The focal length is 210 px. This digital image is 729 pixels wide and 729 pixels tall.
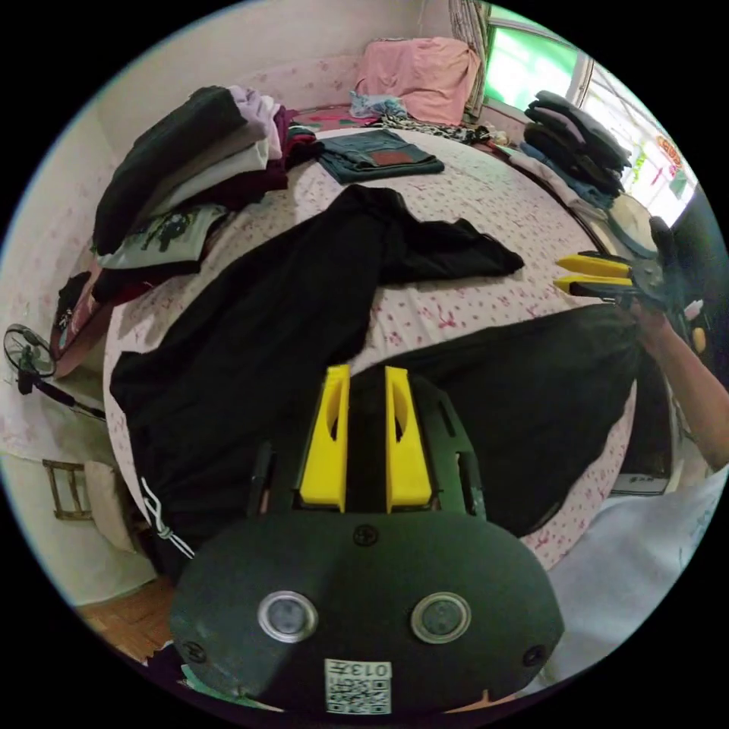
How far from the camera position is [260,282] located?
0.962 feet

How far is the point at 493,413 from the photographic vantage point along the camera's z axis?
240 mm

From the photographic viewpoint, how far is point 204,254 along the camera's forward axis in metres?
0.328

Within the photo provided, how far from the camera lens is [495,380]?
0.821ft

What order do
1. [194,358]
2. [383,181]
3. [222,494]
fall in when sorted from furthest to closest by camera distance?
[383,181] → [194,358] → [222,494]

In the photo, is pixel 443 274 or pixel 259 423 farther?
pixel 443 274

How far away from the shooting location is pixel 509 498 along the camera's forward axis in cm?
21.0

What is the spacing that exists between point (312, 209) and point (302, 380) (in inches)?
14.06

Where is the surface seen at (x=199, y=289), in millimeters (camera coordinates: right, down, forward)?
(-315, -148, 307)

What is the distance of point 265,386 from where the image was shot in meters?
0.245

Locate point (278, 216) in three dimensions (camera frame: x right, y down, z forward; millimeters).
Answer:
(-189, -319, 354)

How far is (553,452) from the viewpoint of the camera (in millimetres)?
223

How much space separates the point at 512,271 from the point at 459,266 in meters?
0.109

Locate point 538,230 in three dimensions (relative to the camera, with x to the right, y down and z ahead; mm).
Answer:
(419, -343, 359)

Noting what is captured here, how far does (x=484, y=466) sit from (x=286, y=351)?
287 mm

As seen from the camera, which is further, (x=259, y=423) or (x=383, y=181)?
(x=383, y=181)

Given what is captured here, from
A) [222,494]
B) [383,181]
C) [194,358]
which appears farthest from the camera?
[383,181]

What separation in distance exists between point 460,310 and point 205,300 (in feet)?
1.294

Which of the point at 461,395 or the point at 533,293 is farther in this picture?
the point at 533,293

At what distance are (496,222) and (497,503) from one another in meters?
0.523

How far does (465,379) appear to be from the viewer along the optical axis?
25.0 centimetres

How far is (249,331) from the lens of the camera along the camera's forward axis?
0.878ft

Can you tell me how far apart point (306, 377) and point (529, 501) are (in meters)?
0.340
